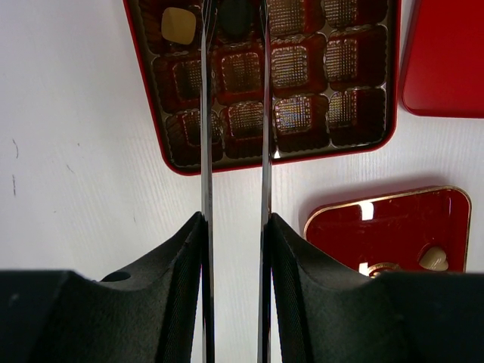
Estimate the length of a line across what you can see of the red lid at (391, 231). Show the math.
Actual size ≈ 16.7 cm
Edges: (304, 235), (468, 228)
Apparent size = √((468 - 304)² + (235 - 228)²) = 164 px
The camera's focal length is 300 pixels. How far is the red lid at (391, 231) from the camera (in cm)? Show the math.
Depth = focal length × actual size / apparent size = 300 × 16.7 / 164 = 30.5 cm
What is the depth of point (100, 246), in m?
0.333
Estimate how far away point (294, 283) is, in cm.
7.2
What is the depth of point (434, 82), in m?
0.260
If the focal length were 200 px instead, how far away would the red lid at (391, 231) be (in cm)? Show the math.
Depth = focal length × actual size / apparent size = 200 × 16.7 / 164 = 20.4 cm
